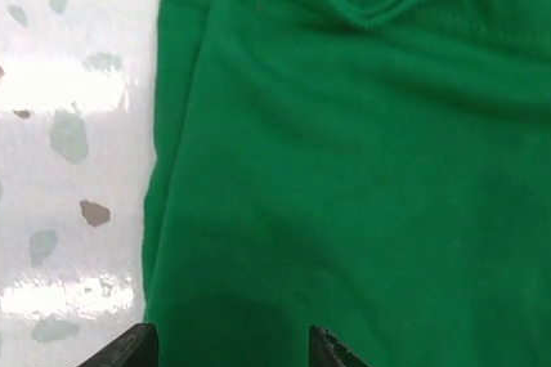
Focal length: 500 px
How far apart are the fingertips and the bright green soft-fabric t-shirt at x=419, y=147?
89 mm
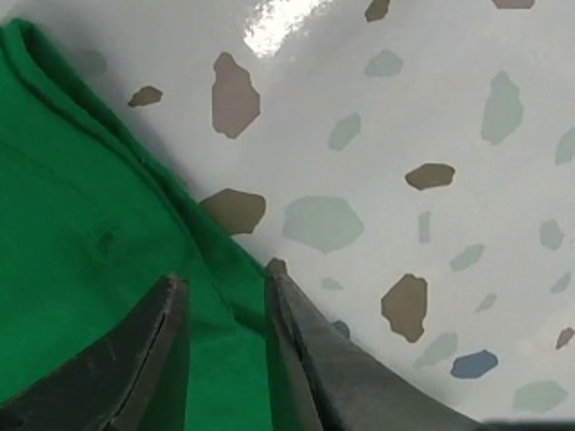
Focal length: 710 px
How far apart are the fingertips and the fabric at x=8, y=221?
70 mm
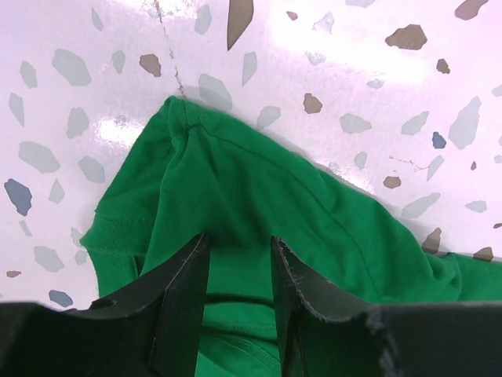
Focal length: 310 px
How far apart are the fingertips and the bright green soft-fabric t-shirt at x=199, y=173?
38 mm
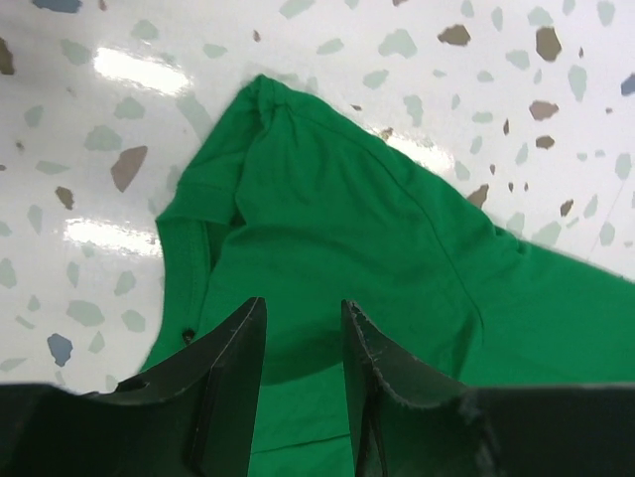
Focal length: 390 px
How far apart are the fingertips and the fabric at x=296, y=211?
88 mm
